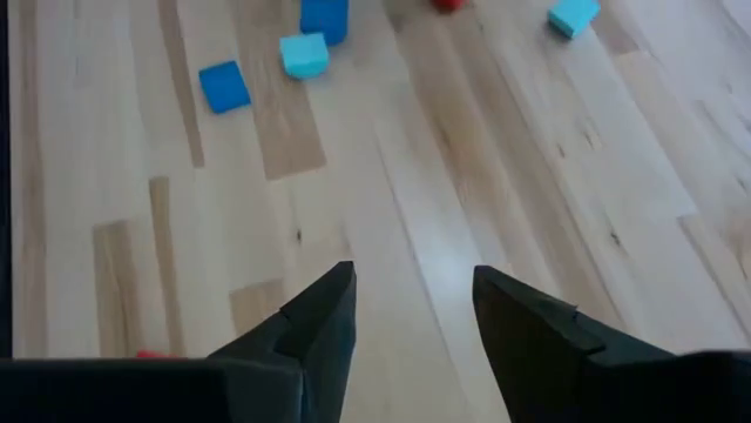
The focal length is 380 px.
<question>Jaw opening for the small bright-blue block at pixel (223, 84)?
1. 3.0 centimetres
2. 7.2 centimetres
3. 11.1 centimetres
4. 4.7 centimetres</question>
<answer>1</answer>
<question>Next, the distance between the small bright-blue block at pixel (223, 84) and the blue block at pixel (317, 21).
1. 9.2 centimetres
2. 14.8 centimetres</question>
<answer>1</answer>
